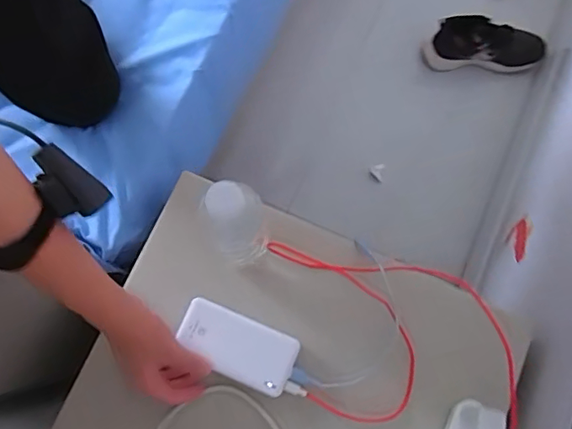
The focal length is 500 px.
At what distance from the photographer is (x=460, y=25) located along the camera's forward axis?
43.96 inches

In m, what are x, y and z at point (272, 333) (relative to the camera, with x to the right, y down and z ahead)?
(-0.015, 0.139, 0.587)

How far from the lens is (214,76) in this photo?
75.2 centimetres

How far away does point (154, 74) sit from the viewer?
727 mm

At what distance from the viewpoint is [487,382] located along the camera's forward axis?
580mm

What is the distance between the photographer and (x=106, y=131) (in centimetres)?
70.3

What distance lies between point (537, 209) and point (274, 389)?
1.841 ft

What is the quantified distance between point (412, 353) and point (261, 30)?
562mm

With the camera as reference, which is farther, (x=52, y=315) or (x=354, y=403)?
(x=52, y=315)

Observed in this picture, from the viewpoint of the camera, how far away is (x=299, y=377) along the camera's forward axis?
0.58m

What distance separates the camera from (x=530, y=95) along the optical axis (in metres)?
1.14

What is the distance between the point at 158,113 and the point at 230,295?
0.923 ft

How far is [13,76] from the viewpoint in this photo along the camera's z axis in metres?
0.56

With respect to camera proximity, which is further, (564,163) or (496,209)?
(496,209)

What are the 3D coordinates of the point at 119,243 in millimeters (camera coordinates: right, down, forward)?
(-222, 39, 668)

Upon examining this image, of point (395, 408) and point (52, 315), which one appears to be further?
point (52, 315)

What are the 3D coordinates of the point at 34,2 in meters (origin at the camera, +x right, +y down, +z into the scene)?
(-0.278, -0.233, 0.553)

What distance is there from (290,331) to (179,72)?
39.2 cm

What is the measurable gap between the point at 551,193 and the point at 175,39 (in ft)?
2.12

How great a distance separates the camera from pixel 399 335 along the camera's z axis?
0.60 metres

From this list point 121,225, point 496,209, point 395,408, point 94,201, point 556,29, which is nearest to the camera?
point 94,201

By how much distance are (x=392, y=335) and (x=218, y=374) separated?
0.700 feet

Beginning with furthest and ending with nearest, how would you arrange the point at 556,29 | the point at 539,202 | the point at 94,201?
the point at 556,29 → the point at 539,202 → the point at 94,201
